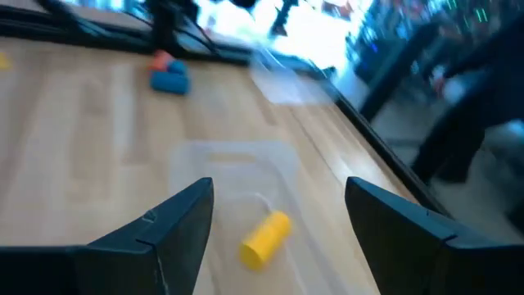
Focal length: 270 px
Looking at the picture, what's the actual width of the yellow block?
(1) 3.1 centimeters (2) 1.1 centimeters (3) 0.7 centimeters (4) 1.8 centimeters
1
How long is it, the yellow block?
(1) 13.3 centimeters (2) 50.1 centimeters (3) 6.8 centimeters (4) 25.8 centimeters
3
